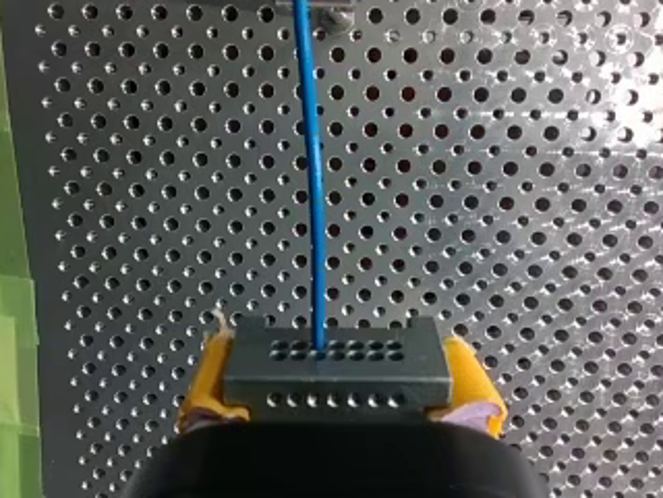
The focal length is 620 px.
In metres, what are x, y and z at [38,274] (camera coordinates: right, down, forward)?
(-0.187, 0.017, 0.398)

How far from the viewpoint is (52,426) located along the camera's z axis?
42.6 centimetres

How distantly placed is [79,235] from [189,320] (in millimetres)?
86

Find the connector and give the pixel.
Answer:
(342, 351)

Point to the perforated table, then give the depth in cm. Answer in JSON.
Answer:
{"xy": [558, 208], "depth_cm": 36.2}

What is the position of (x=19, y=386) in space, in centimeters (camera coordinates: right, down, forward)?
(-21.1, 9.3, 42.0)

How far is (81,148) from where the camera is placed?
375 millimetres

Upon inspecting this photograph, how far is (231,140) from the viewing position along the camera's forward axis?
0.37m

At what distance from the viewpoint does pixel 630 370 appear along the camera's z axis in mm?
383

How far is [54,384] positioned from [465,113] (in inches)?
12.46

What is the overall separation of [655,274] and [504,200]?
0.10m

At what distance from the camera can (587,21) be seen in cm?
33.6

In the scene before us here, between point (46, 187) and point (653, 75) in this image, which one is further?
point (46, 187)

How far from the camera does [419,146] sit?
0.37 metres

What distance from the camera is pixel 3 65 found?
0.37 meters

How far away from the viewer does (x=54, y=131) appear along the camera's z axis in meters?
0.37

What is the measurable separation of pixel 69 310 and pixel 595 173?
33.2cm

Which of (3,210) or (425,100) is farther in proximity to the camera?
(3,210)

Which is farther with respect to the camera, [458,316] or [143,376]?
[143,376]
